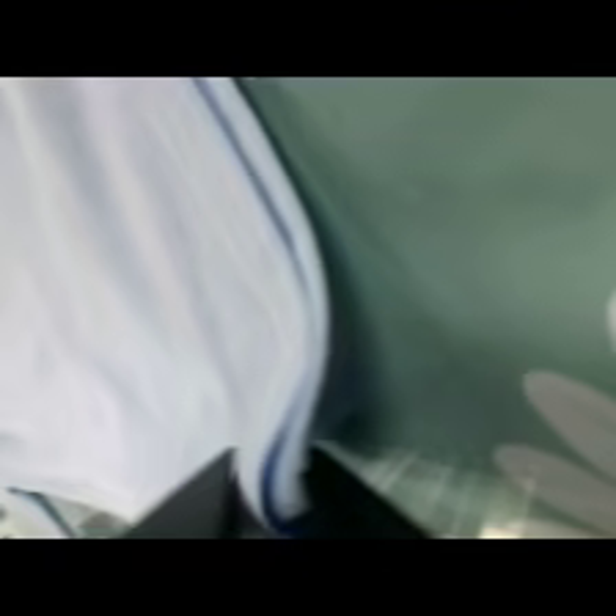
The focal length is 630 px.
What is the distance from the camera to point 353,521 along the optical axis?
13.9cm

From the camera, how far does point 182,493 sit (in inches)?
6.10

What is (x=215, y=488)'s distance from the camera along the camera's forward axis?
15.8cm

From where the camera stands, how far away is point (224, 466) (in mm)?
175
